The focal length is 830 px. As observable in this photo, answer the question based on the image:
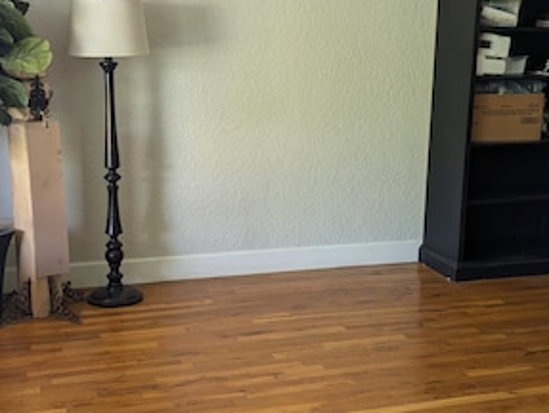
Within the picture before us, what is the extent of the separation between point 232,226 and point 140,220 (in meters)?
0.52

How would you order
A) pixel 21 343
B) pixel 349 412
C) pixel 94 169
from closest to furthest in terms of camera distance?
pixel 349 412 < pixel 21 343 < pixel 94 169

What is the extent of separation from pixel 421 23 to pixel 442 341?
1.96 metres

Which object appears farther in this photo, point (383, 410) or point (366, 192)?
point (366, 192)

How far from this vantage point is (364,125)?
15.9 feet

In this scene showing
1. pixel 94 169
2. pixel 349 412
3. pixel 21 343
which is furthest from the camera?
pixel 94 169

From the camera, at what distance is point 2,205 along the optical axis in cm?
430

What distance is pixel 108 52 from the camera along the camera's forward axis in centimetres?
383

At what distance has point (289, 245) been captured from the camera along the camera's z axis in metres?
4.86

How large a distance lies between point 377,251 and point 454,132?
0.86 meters

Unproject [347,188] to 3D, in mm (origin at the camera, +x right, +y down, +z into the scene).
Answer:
(431, -106, 4904)

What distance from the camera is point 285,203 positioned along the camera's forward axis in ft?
15.8

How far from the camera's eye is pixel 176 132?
4526 millimetres

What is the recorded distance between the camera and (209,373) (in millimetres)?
3437

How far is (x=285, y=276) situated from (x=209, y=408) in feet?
5.60

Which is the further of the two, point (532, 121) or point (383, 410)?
point (532, 121)

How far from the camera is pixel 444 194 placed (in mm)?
4834

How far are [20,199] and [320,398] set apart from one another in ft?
5.77

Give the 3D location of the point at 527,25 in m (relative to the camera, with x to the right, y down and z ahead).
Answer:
(1.51, -1.08, 4.94)

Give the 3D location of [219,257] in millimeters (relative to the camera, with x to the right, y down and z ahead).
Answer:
(-313, 289, 4740)

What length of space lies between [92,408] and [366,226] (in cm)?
233

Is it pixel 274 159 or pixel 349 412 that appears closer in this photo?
pixel 349 412

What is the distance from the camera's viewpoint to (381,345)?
3.76m
